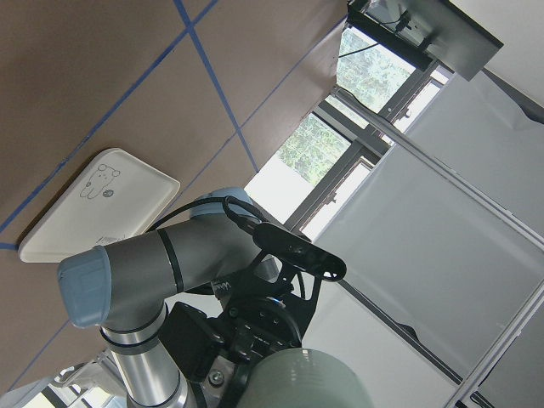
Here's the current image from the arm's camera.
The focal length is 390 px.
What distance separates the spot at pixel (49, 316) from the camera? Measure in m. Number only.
0.821

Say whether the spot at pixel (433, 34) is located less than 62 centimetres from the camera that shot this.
Nope.

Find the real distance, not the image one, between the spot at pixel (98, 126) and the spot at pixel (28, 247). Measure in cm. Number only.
22.1

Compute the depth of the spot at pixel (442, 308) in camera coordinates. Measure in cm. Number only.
255.4

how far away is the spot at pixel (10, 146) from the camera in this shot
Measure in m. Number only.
0.445

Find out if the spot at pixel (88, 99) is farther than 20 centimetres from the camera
Yep.

